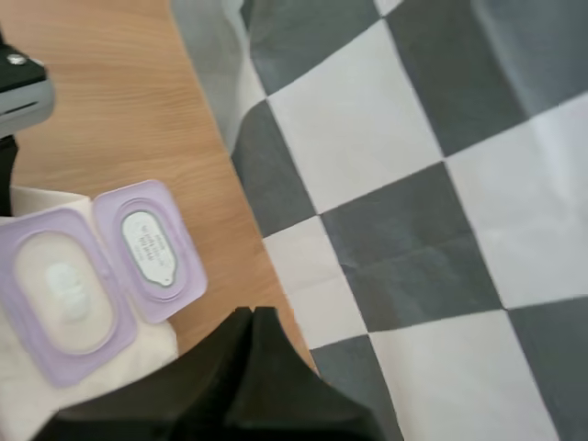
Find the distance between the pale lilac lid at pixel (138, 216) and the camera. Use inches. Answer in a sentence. The pale lilac lid at pixel (138, 216) lies at roughly 11.5 in from the camera.
